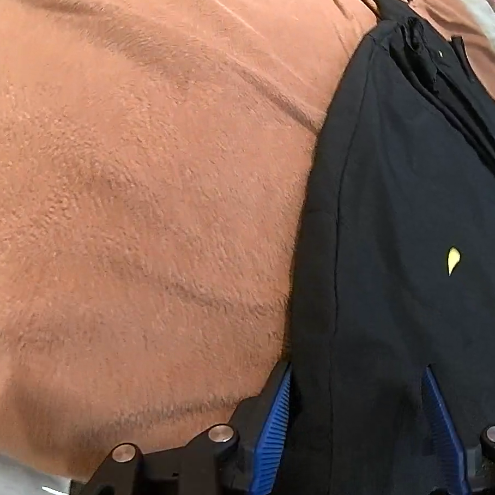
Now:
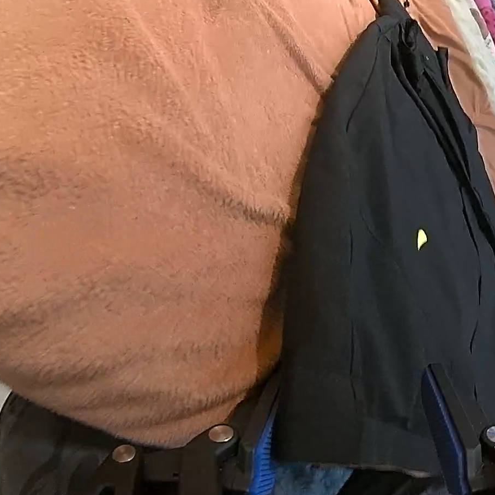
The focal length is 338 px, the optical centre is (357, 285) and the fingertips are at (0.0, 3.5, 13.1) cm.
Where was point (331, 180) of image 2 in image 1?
[331, 236]
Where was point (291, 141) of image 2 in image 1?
[293, 204]
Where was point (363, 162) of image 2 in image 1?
[369, 200]
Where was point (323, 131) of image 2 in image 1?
[317, 180]
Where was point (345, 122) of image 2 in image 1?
[341, 161]
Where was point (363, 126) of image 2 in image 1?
[363, 157]
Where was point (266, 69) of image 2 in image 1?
[253, 133]
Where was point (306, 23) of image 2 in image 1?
[292, 59]
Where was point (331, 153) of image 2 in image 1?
[328, 203]
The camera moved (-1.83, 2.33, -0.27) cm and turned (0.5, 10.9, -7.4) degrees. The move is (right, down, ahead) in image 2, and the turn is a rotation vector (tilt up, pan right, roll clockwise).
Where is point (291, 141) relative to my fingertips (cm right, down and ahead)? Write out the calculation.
Match in image 1: (293, 204)
Lens distortion: significant, but it mostly cancels in the depth
Without the rotation = (293, 204) rotated by (-0.5, -10.9, 7.4) degrees = (235, 191)
Parallax in x = 235 - 291 = -56 px
Pixels from centre = 235 - 357 = -122 px
Depth = (focal length * move right - pixels from centre * move ahead) / parallax = (338 * (-1.83) - (-122) * (-0.27)) / (-56) = (-618.54 - 32.94) / (-56) = -651.48 / (-56) = 11.6 cm
Right of the camera ≈ -2.4 cm
Down from the camera ≈ -5.4 cm
Offset = (right, down, depth) - fingertips = (-2.4, -5.4, 11.6) - (0.0, 3.5, 13.1) = (-2.4, -8.9, -1.5) cm
Between the fingers? no
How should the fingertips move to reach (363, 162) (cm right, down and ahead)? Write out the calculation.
Match in image 1: (369, 200)
Lens distortion: too large to triangulate
Depth by eye ≈ 15.9 cm
Right of the camera ≈ 0.3 cm
Down from the camera ≈ -6.1 cm
Offset = (right, down, depth) - fingertips = (0.3, -6.1, 15.9) - (0.0, 3.5, 13.1) = (0.3, -9.6, 2.8) cm
Between the fingers? no
